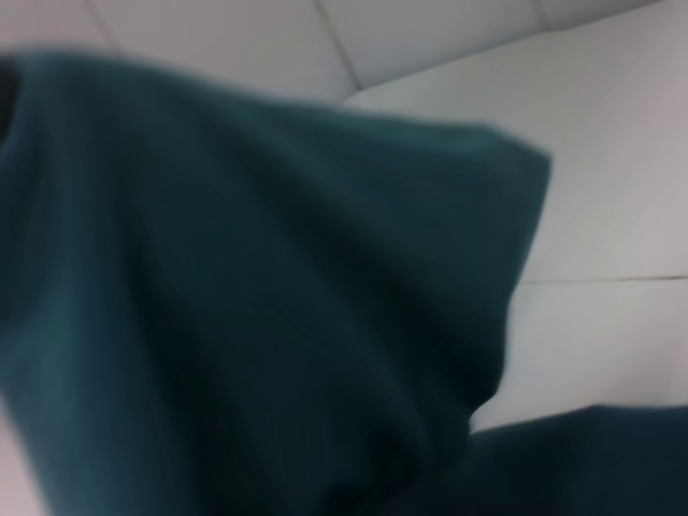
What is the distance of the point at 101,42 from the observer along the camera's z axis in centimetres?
91.0

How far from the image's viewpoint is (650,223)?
0.45 meters

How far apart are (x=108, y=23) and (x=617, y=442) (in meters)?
0.87

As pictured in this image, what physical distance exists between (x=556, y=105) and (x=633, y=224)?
292 millimetres

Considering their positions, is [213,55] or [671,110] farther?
[213,55]

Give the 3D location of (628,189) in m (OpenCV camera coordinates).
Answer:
(0.211, -0.054, 0.497)

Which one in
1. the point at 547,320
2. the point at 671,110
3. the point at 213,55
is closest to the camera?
the point at 547,320

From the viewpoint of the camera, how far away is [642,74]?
66.8cm

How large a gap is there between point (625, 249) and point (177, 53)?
2.538ft

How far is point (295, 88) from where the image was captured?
1145 mm

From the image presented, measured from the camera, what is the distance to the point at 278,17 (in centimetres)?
111.1

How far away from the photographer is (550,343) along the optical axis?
0.39 metres

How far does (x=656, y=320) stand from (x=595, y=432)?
86 millimetres

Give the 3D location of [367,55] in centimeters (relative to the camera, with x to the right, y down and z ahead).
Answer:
(3.1, -36.9, 117.3)

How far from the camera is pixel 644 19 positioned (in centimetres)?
80.8

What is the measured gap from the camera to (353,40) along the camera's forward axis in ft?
3.84

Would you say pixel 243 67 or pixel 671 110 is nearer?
pixel 671 110

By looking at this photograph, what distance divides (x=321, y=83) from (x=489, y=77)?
37.2 centimetres

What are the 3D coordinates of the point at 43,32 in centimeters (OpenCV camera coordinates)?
(-39.9, -29.8, 85.7)

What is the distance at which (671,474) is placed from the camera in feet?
0.92

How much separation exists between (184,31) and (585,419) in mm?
873

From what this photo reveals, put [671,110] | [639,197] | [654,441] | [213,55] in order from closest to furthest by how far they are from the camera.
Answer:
1. [654,441]
2. [639,197]
3. [671,110]
4. [213,55]

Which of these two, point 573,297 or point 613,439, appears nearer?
point 613,439
